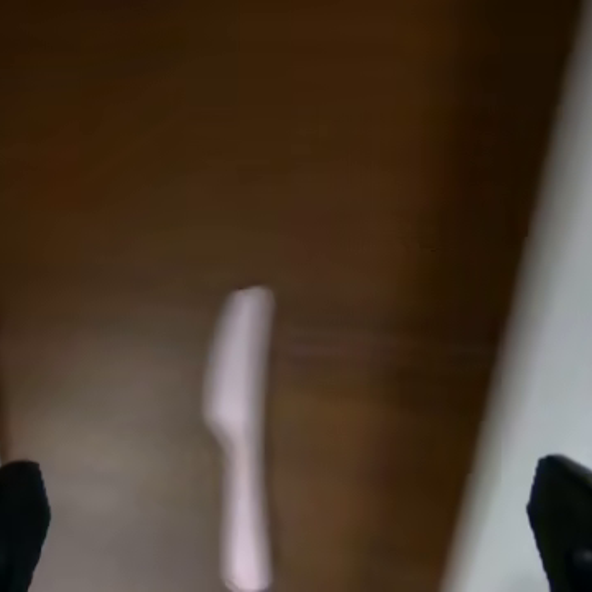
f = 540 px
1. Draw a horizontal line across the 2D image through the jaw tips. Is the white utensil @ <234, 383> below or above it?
above
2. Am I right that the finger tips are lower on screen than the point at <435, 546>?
no
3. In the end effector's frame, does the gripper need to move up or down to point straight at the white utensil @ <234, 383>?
down
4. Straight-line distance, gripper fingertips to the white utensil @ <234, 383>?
166 mm
